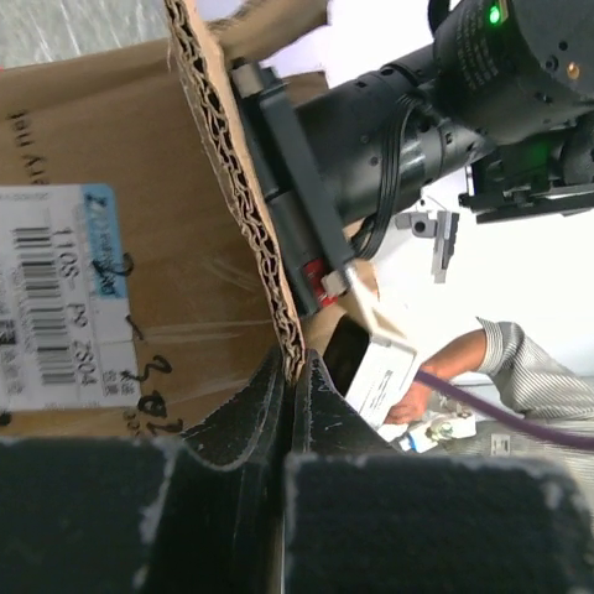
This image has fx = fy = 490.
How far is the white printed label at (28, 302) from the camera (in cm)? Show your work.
Real size: about 7.7 cm
Edge pixels: (26, 187), (31, 409)
Apparent size = sqrt((31 - 26)^2 + (409 - 187)^2) = 222 px
Depth = focal length * real size / apparent size = 490 * 7.7 / 222 = 17.0 cm
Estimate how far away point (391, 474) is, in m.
0.033
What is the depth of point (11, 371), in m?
0.167
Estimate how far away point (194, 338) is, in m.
0.170
